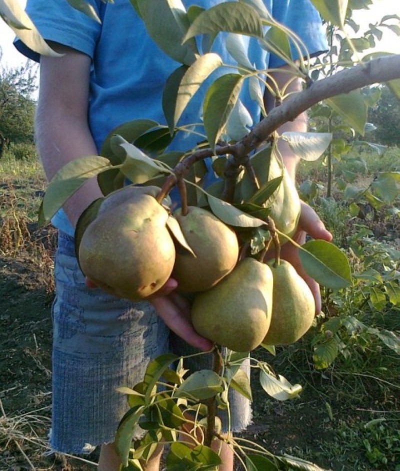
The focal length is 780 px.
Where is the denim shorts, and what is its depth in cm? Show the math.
Position in the image: (104, 358)
Endpoints: (60, 232), (113, 439)
Apparent size = √((113 − 60)² + (439 − 232)²) = 214 px
True size ≈ 32.3 cm
Distance = focal length × true size / apparent size = 780 × 32.3 / 214 = 117.7 cm
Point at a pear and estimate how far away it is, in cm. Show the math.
Position in the image: (128, 248)
Endpoints: (111, 293), (148, 194)
Apparent size = √((148 − 111)² + (293 − 194)²) = 106 px
True size ≈ 9.7 cm
Distance = focal length × true size / apparent size = 780 × 9.7 / 106 = 71.4 cm
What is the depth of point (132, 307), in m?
1.16
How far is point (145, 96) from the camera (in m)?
1.10
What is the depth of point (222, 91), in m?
0.73
